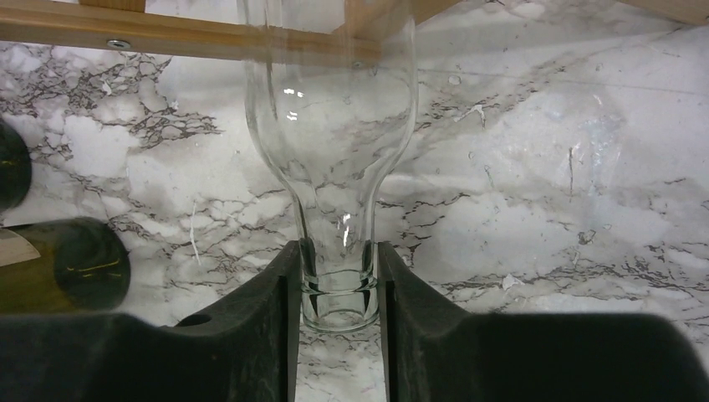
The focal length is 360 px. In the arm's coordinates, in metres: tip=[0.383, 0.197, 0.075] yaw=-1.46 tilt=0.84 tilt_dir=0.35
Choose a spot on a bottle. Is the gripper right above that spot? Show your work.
Bottle: at (18, 173)
Going straight down, the gripper lands at: (343, 249)
Gap right in the image: about -0.259 m
Gap up in the image: about 0.036 m
Image right, in the arm's axes = (cos(yaw), sin(yaw)) = (cos(-1.46), sin(-1.46)) = (0.111, -0.994)
Image up, in the arm's axes = (-sin(yaw), cos(yaw)) = (0.994, 0.111)
Move = gap right * image right + gap up * image up = -0.259 * (0.111, -0.994) + 0.036 * (0.994, 0.111) = (0.007, 0.261) m
Target = tip + move = (0.383, 0.197) + (0.007, 0.261) = (0.390, 0.458) m
Distance to move = sqrt(0.007^2 + 0.261^2) = 0.261 m
Lined up (within 0.02 m)? 0.261 >= 0.02, so no
